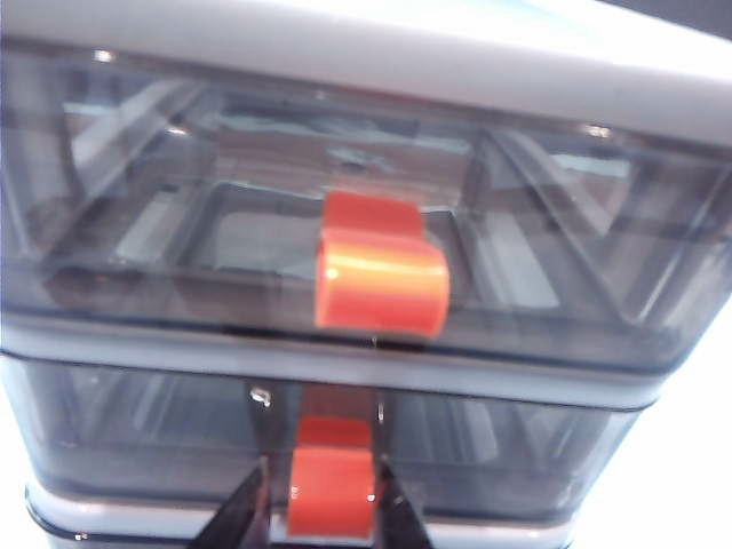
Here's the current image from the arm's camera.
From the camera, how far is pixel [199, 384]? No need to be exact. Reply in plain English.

The camera depth at pixel [199, 384] is 0.10 m.

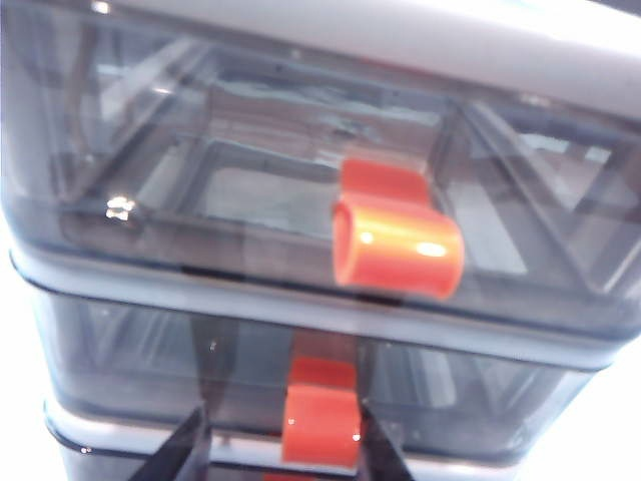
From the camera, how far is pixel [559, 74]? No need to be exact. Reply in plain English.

The camera depth at pixel [559, 74] is 0.07 m.

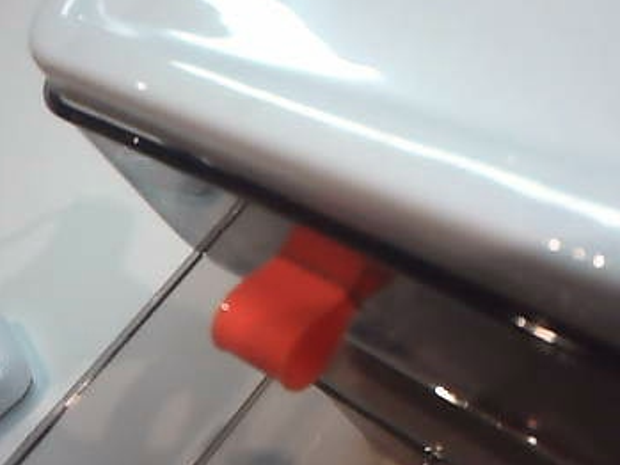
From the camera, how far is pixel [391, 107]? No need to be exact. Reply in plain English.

The camera depth at pixel [391, 107] is 0.09 m.

